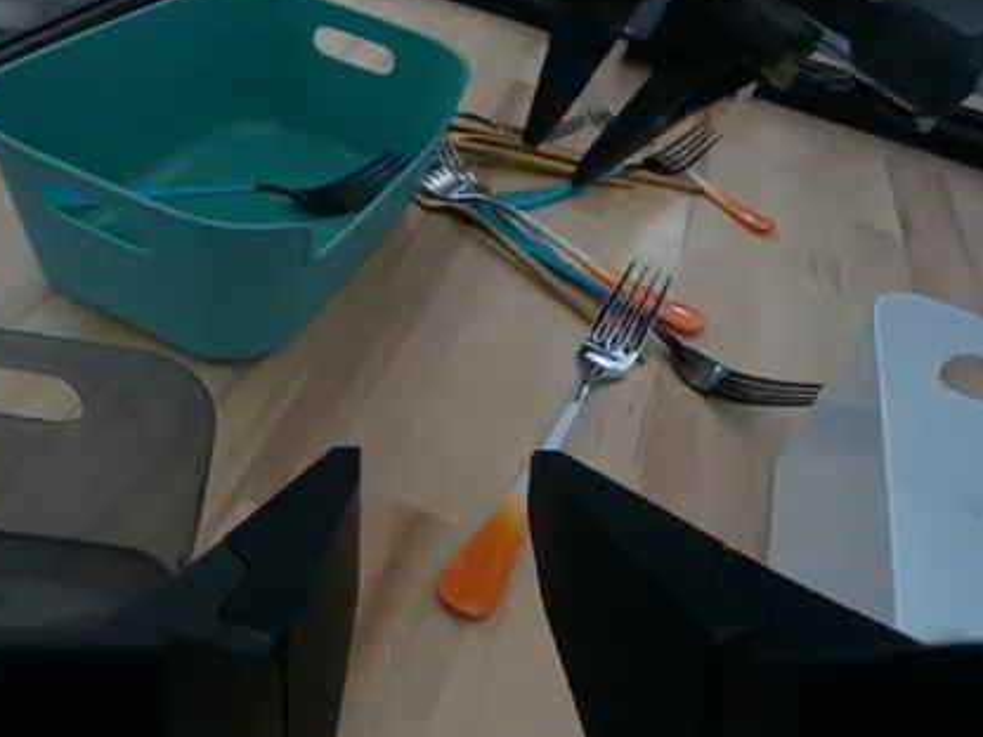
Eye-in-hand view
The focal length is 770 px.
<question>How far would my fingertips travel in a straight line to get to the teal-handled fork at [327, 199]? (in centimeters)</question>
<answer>30.4 centimetres.</answer>
